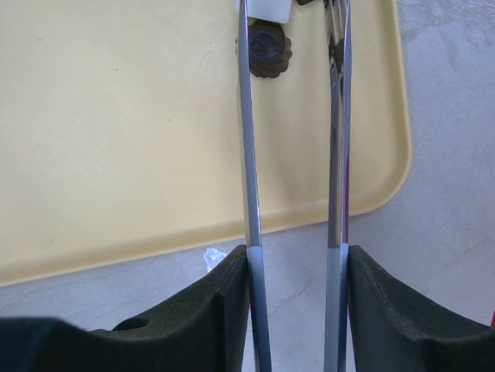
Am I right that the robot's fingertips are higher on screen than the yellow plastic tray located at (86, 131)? No.
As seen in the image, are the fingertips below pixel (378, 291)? No.
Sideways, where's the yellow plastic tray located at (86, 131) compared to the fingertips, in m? Approximately 0.118m left.
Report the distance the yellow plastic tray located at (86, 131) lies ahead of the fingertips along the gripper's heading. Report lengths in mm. It's 82mm.
